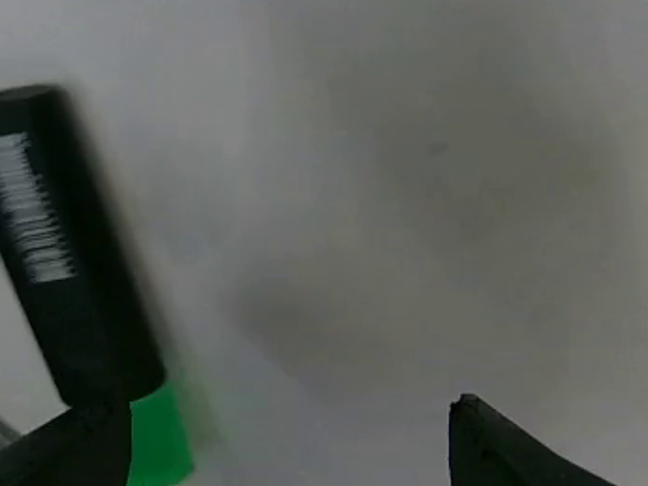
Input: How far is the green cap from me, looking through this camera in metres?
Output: It's 0.19 meters away.
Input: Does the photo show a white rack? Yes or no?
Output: no
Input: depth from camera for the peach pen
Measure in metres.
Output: I can't see the peach pen here.
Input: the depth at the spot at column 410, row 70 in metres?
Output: 0.15 meters, roughly.
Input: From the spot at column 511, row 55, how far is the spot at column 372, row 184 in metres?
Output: Estimated: 0.04 meters.
